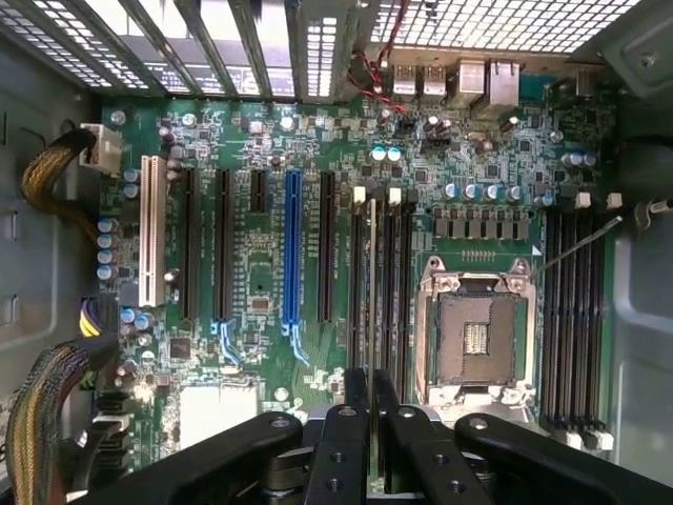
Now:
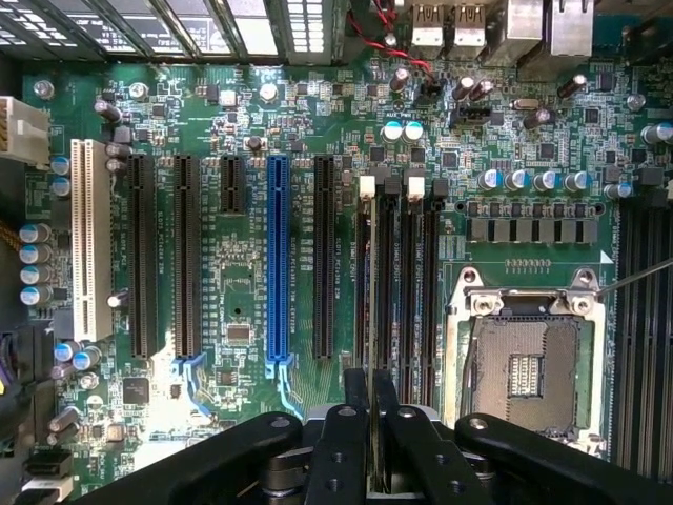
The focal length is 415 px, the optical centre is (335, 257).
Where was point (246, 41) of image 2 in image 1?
[272, 85]
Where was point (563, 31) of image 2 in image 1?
[498, 87]
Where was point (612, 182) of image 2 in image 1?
[540, 194]
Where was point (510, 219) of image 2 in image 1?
[465, 220]
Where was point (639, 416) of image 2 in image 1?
[561, 370]
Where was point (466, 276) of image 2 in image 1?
[432, 262]
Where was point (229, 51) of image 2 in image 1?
[259, 92]
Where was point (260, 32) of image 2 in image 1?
[283, 78]
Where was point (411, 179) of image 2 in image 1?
[392, 189]
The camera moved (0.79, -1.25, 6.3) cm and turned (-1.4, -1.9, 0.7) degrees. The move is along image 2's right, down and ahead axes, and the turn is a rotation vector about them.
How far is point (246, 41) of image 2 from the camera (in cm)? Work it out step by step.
Match in image 1: (272, 85)
Lens distortion: small
Corrected for the turn = (272, 85) rotated by (1.4, 1.9, -0.7) degrees = (283, 75)
Disparity in x = 283 - 246 = 37 px
Pixels from centre = 283 - 335 = -52 px
Depth = (focal length * move right - pixels from centre * move ahead) / disparity = (415 * 0.79 - (-52) * 6.3) / 37 = (327.85 - (-327.6)) / 37 = 655.45 / 37 = 17.7 cm
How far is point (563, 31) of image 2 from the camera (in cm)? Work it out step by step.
Match in image 1: (498, 87)
Lens distortion: small
Corrected for the turn = (498, 87) rotated by (1.4, 1.9, -0.7) degrees = (514, 70)
Disparity in x = 514 - 563 = -49 px
Pixels from centre = 514 - 335 = 179 px
Depth = (focal length * move right - pixels from centre * move ahead) / disparity = (415 * 0.79 - 179 * 6.3) / (-49) = (327.85 - 1127.7) / (-49) = -799.85 / (-49) = 16.3 cm
